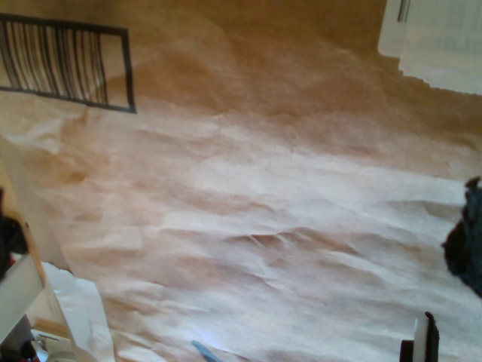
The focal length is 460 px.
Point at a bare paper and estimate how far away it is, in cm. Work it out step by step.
Pixel: (263, 225)
Opposite edges: (26, 181), (465, 181)
Apparent size = 465 − 26 = 439 px
Real size ≈ 24.8 cm
Distance = focal length × real size ÷ apparent size = 460 × 24.8 ÷ 439 = 26.0 cm
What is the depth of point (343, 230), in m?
0.249
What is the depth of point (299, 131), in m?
0.199
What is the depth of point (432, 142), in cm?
18.8
